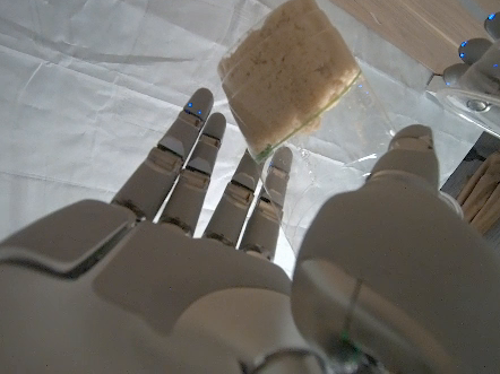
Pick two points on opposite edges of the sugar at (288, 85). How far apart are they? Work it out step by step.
True size ≈ 4.7 cm
Edge pixels: (249, 33), (314, 120)
Size in the image = √((314 - 249)² + (120 - 33)²) = 109 px
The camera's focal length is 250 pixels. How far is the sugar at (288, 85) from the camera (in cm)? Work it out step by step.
Depth = focal length · true size / size in the image = 250 · 4.7 / 109 = 10.8 cm
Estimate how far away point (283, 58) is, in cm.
10.8
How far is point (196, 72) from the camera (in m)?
0.560
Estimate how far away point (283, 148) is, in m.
0.120
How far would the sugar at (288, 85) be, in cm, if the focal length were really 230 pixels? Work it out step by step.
Depth = focal length · true size / size in the image = 230 · 4.7 / 109 = 9.9 cm
